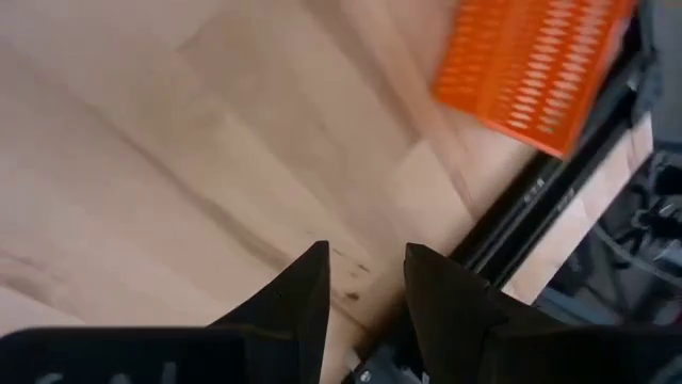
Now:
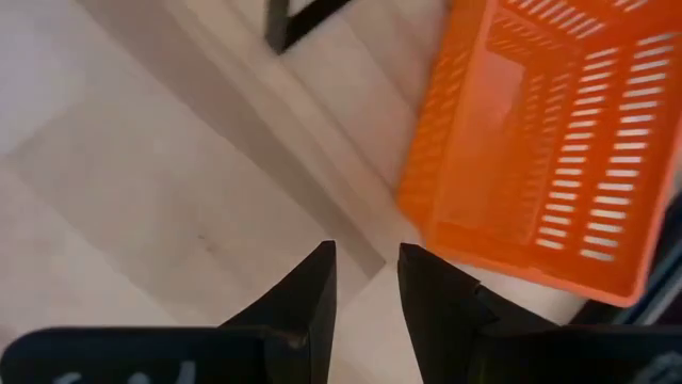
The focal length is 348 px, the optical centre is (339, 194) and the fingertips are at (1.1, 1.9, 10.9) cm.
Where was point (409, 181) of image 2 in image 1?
[451, 78]
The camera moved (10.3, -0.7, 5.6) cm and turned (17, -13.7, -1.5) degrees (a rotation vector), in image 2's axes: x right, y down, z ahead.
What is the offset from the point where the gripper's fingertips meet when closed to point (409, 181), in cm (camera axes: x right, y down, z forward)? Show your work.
Match in image 1: (451, 78)
Lens distortion: small
With the camera's turn undone = (451, 78) rotated by (-17, 13.7, 1.5) degrees = (546, 183)
Shift in x = 546 − 409 = 137 px
Pixels from centre = 546 − 339 = 207 px
Depth = (focal length × move right − pixels from centre × move ahead) / shift = (348 × 10.3 − 207 × 5.6) / 137 = (3584.4 − 1159.2) / 137 = 2425.2 / 137 = 17.7 cm
Right of the camera = (x − centre x) × depth / focal length = (409 − 339) × 17.7 / 348 = 3.6 cm
Down from the camera = (y − centre y) × depth / focal length = (181 − 194) × 17.7 / 348 = -0.7 cm
Offset = (right, down, depth) − fingertips = (3.6, -0.7, 17.7) − (1.1, 1.9, 10.9) = (2.5, -2.6, 6.8) cm
Would the fingertips close on that exact spot? no
